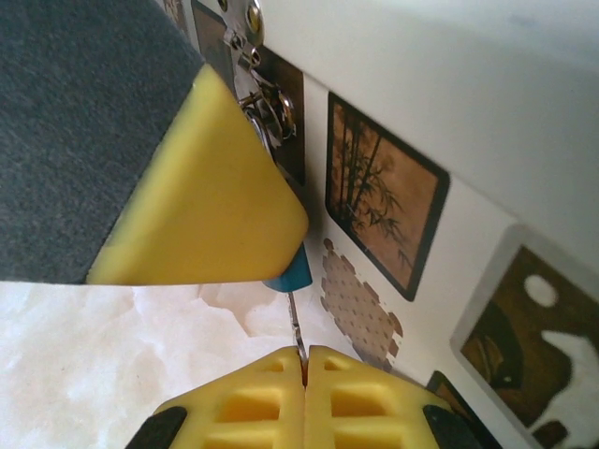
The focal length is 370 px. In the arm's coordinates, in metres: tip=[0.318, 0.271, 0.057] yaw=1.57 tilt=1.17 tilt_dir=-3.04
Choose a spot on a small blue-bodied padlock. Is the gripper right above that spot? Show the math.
Small blue-bodied padlock: at (292, 271)
Spot straight below the gripper: (302, 367)
Error right in the image ≈ 0.004 m
Error up in the image ≈ 0.012 m
Image right, in the arm's axes = (cos(yaw), sin(yaw)) = (cos(1.57), sin(1.57)) = (0.001, 1.000)
Image up, in the arm's axes = (-sin(yaw), cos(yaw)) = (-1.000, 0.001)
Move = error right · image right + error up · image up = 0.004 · (0.001, 1.000) + 0.012 · (-1.000, 0.001) = (-0.012, 0.004) m
New position = tip + move = (0.318, 0.271) + (-0.012, 0.004) = (0.306, 0.275) m
Length of the move = √((-0.012)² + 0.004²) = 0.013 m
Lined up (within 0.02 m)? 0.013 < 0.02, so yes
